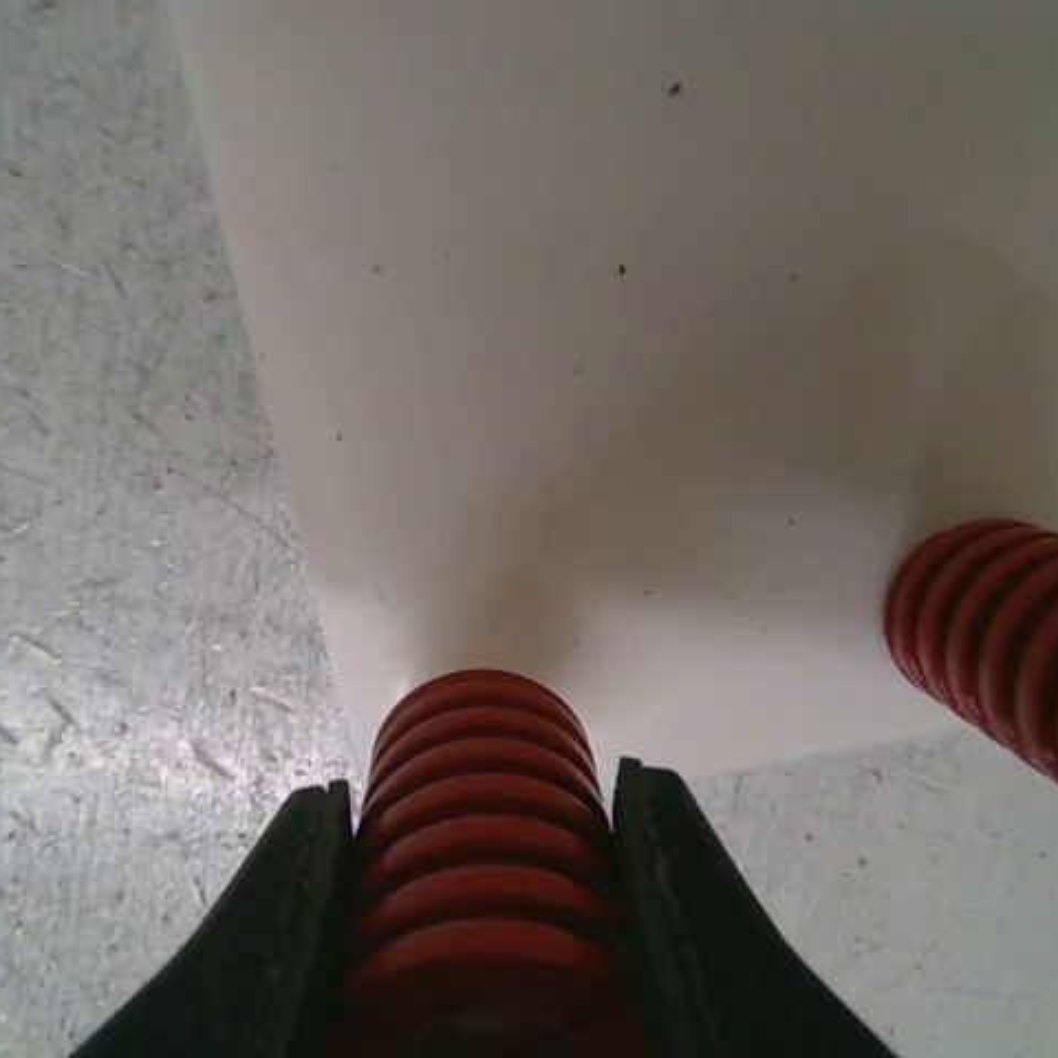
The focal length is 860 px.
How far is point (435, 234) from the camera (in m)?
0.128
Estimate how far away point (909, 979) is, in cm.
16.4
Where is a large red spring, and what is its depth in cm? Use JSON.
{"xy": [483, 937], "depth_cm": 7.0}
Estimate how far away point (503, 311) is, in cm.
13.2
